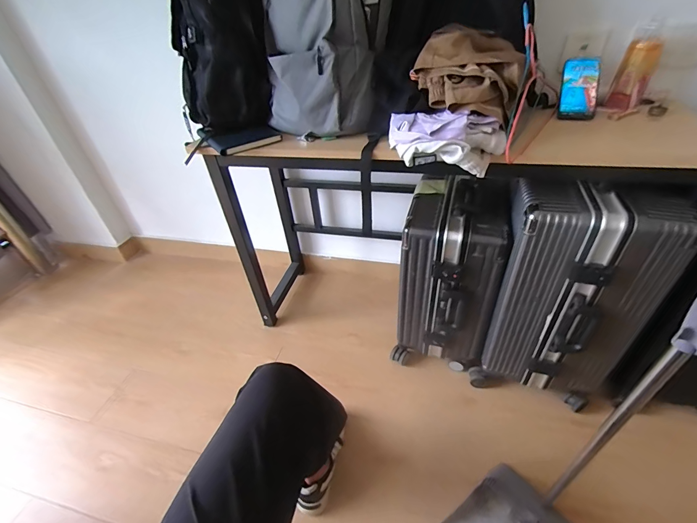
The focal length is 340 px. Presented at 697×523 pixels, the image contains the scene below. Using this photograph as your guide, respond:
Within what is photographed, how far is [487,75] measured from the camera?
2.112 feet

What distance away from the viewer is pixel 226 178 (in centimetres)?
92.1

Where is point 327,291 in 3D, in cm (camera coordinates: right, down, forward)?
(-9.4, 13.2, 148.7)

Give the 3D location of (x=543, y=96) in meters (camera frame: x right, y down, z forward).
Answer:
(0.492, -0.416, 0.850)

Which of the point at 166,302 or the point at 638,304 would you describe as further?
the point at 166,302

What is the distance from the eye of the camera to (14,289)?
1.442 meters

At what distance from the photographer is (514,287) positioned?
792 millimetres

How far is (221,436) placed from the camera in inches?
19.79

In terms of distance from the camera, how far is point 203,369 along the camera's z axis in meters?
1.142

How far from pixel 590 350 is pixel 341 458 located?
71.0 cm

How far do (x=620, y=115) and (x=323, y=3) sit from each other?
709 mm

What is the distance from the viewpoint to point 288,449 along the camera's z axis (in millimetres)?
500

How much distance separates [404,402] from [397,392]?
38mm

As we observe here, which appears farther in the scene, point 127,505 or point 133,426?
point 133,426

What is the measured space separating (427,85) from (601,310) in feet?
2.017

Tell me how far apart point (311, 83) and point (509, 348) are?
83.4cm

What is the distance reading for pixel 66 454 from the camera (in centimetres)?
102.2

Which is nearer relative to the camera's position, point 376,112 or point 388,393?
point 376,112

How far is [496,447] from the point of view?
3.084 ft

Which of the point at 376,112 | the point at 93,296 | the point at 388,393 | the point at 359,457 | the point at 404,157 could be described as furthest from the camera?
the point at 93,296

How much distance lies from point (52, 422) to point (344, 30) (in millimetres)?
1478

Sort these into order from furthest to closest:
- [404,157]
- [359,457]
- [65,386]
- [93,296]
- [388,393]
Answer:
[93,296] → [65,386] → [388,393] → [359,457] → [404,157]

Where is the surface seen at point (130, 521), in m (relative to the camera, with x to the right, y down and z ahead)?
(-0.540, 0.642, 0.831)
